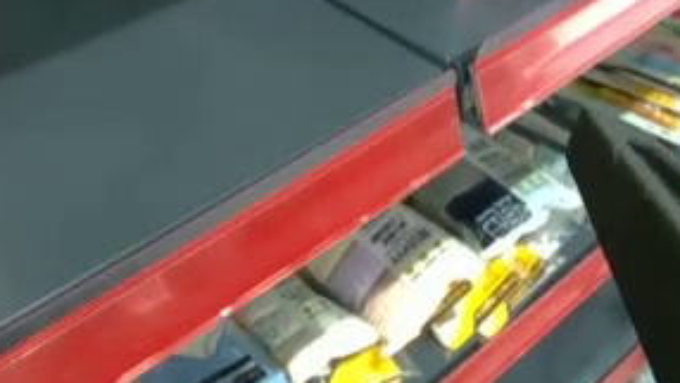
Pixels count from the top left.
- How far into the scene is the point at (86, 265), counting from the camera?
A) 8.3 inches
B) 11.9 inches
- B
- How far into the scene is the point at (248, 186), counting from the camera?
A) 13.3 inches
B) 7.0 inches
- A
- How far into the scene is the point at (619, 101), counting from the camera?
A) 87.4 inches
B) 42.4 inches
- B
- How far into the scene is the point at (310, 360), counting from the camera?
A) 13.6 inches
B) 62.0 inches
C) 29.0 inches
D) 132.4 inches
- C
